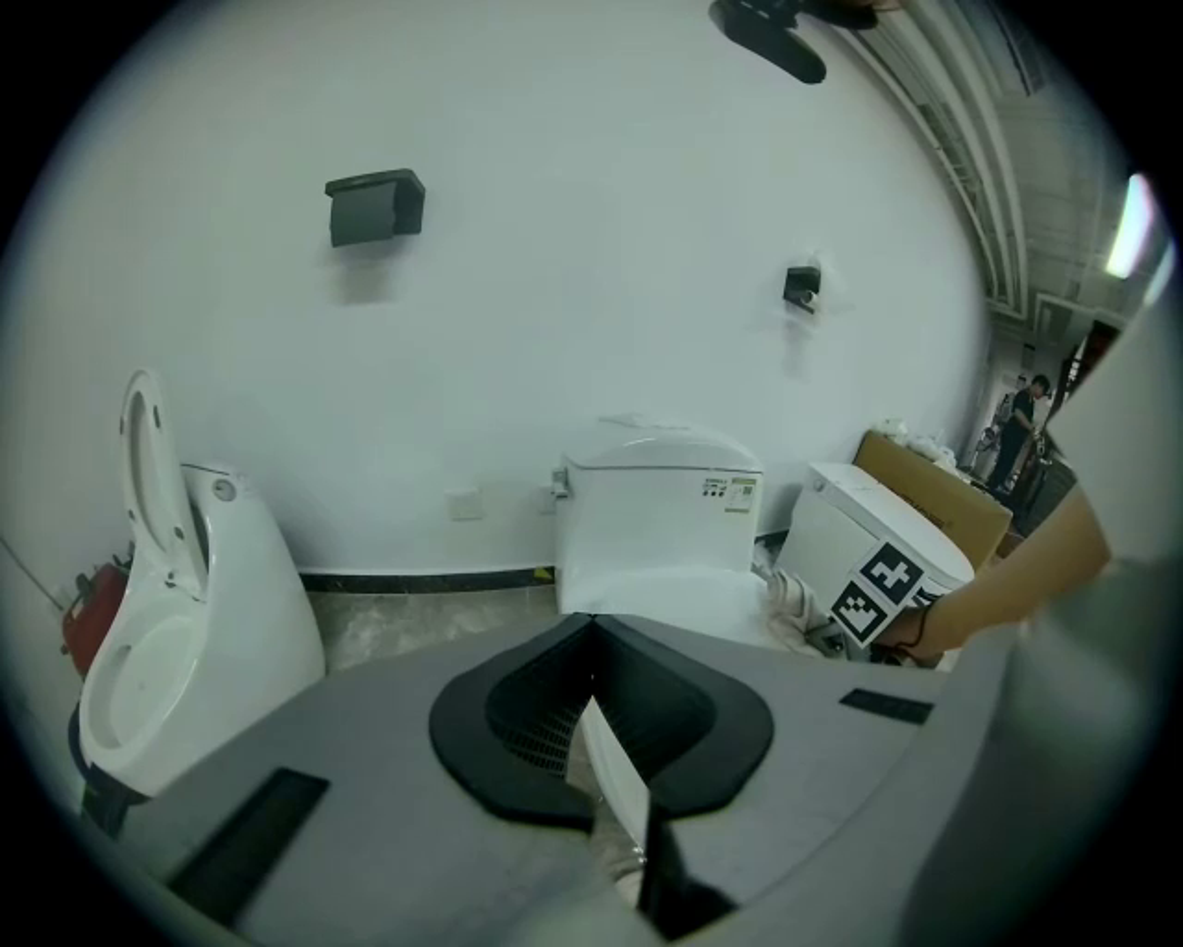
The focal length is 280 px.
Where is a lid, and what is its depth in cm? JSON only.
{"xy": [618, 442], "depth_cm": 44.6}
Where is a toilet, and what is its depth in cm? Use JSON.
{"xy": [655, 504], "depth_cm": 48.4}
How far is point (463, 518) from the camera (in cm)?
76.8
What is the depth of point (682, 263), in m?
0.60
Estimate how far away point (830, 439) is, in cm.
105.8
